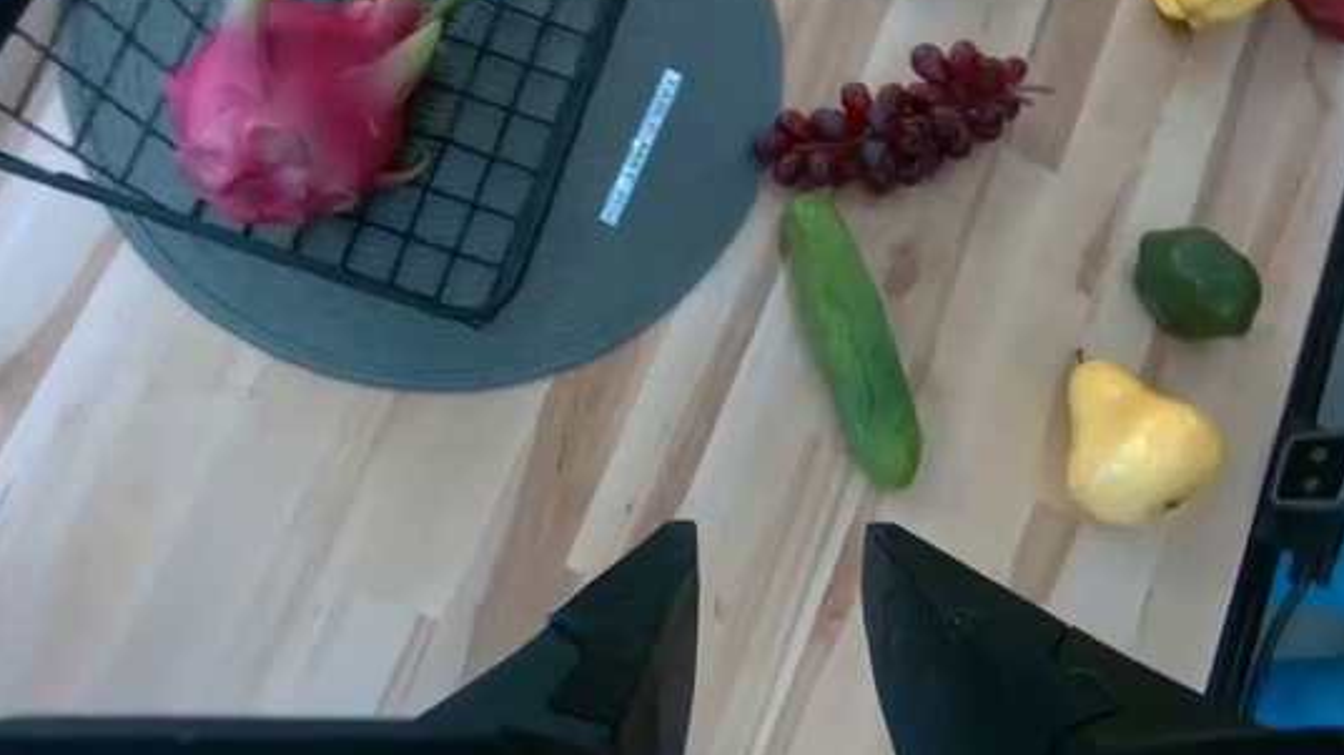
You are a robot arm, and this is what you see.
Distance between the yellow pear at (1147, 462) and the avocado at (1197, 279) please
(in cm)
~11.6 centimetres.

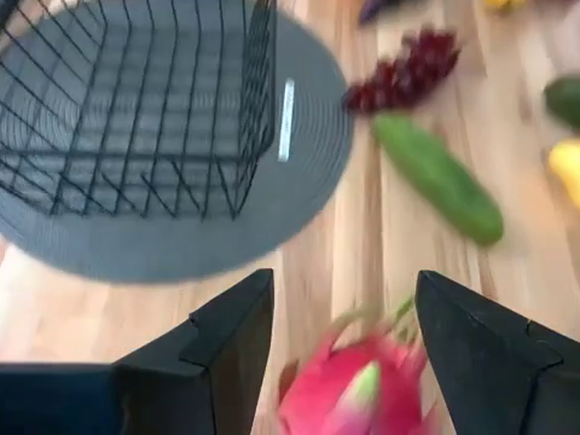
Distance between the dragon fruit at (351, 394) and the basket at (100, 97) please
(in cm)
~35.7 centimetres.

